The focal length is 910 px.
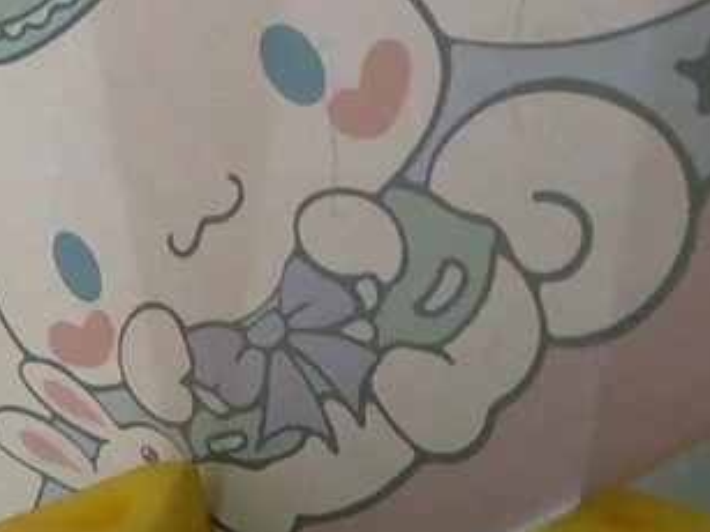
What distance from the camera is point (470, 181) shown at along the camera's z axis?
69 mm

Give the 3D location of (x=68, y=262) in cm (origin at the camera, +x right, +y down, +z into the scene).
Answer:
(-3.0, 0.0, 9.4)

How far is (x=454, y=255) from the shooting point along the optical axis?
0.071 m

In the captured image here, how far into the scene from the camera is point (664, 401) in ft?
0.217

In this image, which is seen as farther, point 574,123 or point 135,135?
point 135,135

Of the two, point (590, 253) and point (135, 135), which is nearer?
point (590, 253)

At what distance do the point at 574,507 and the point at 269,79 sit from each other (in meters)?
0.043

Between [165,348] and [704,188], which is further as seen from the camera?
[165,348]

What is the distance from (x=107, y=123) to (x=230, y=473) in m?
0.035

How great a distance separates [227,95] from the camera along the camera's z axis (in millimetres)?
80

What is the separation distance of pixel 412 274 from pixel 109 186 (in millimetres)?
34

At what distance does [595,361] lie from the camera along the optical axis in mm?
67

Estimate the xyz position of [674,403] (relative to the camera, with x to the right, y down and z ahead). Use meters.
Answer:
(0.023, 0.010, 0.066)

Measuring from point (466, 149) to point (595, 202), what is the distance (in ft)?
0.035

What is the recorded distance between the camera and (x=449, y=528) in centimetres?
7.7

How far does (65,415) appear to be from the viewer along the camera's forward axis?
9.9 centimetres

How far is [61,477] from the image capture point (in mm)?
101

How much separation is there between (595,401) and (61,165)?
0.057m

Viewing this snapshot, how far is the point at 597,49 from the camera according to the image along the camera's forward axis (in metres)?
0.063

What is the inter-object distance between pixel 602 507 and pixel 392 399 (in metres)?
0.018

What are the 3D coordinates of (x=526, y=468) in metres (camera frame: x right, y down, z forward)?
(0.013, 0.016, 0.072)
